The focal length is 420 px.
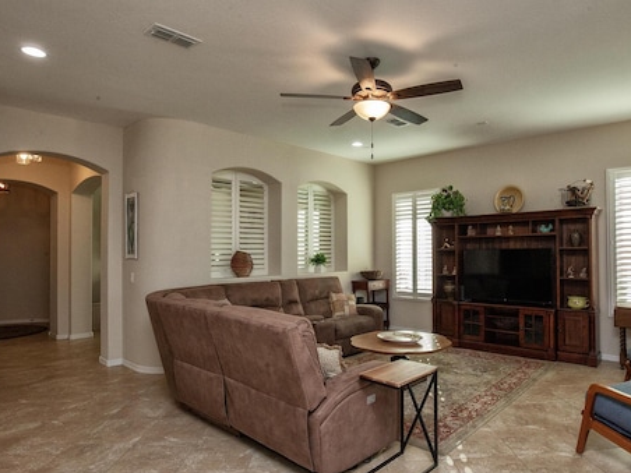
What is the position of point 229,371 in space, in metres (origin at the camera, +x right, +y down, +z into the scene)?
(-0.60, 0.97, 3.12)

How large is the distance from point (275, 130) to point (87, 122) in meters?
2.22

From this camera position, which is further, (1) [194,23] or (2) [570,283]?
(2) [570,283]

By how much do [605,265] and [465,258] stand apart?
1799 millimetres

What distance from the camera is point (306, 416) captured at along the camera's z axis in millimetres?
2521

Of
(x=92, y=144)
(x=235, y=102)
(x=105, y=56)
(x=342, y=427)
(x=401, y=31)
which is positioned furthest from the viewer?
(x=92, y=144)

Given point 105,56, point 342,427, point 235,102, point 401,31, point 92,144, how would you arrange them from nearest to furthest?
point 342,427 → point 401,31 → point 105,56 → point 235,102 → point 92,144

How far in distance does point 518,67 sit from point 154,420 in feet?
14.1

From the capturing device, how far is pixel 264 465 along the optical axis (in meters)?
2.86

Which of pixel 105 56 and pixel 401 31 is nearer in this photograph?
pixel 401 31

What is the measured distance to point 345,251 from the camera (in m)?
7.23

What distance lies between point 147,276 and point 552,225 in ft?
16.8

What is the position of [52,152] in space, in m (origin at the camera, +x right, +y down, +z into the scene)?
(-2.97, -0.96, 5.26)

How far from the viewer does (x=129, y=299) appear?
5.51m

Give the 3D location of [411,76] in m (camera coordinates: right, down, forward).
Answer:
(0.87, -1.45, 3.77)

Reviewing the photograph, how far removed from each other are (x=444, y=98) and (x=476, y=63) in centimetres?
84

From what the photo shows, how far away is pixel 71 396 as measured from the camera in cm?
442

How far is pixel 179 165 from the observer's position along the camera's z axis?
5.35 metres

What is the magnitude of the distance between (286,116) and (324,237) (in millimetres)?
2729

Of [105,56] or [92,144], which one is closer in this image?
[105,56]

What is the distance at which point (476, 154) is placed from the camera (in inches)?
248

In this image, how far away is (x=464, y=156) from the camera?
6.44m

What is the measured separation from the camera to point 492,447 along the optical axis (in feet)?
9.51
